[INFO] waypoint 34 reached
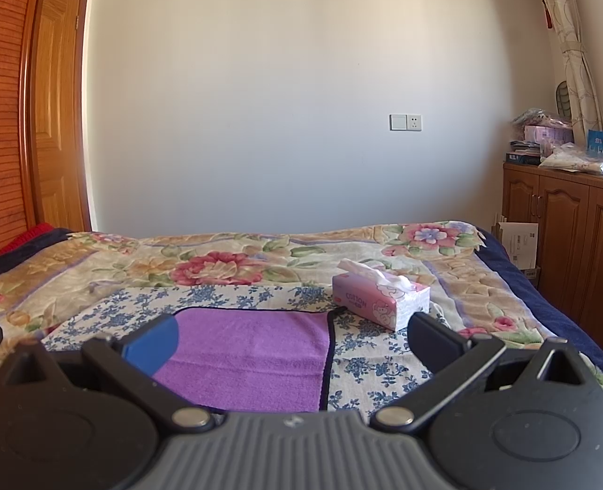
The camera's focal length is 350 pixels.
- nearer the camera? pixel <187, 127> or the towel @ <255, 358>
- the towel @ <255, 358>
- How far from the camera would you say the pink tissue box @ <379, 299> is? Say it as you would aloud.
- fifty-three centimetres
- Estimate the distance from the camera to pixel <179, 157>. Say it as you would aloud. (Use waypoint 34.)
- one hundred eighty-five centimetres
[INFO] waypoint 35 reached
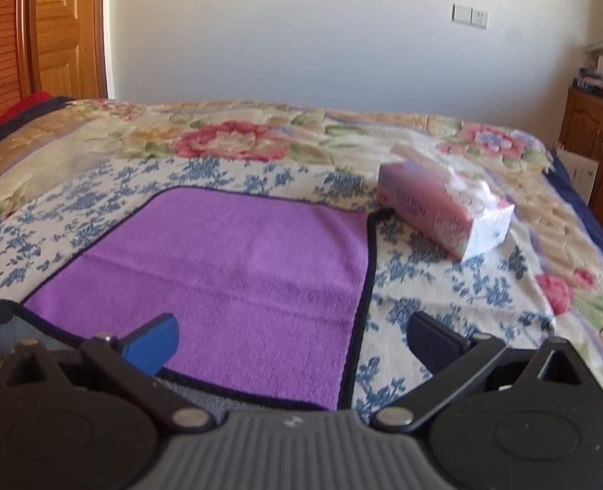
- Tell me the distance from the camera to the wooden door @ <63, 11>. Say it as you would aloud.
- one hundred fourteen centimetres
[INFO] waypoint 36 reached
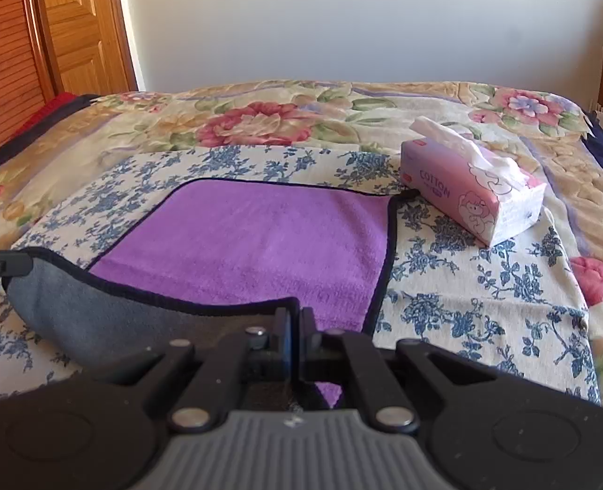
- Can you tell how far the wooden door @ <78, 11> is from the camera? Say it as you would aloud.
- one hundred nineteen centimetres
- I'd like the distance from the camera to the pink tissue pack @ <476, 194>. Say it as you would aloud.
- thirty centimetres
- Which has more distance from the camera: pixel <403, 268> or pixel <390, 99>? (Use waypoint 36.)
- pixel <390, 99>
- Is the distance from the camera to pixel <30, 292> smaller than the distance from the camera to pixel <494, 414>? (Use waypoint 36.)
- no
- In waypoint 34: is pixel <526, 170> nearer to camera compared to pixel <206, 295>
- no
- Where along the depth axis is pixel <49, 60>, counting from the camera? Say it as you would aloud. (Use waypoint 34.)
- one hundred forty centimetres
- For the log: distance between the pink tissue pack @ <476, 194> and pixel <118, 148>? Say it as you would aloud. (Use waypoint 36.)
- seventy centimetres
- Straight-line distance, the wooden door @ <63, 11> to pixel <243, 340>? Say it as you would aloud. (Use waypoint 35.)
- one hundred ninety-three centimetres
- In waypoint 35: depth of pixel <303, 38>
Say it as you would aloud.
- one hundred forty-two centimetres
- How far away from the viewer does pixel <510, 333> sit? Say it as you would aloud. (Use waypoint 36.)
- twenty-three centimetres
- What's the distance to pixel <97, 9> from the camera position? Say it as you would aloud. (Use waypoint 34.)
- one hundred sixty-one centimetres
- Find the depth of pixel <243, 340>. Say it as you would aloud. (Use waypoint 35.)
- twenty-four centimetres
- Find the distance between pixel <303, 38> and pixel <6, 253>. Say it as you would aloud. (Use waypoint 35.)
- one hundred fifty-two centimetres
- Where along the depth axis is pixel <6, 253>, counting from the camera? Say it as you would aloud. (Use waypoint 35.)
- thirty centimetres
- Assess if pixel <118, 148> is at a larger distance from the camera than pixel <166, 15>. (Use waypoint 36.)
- no
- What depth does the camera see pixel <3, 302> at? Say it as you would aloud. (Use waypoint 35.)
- twenty centimetres
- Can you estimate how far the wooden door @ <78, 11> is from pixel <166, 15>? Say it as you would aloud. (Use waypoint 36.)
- fifty-one centimetres
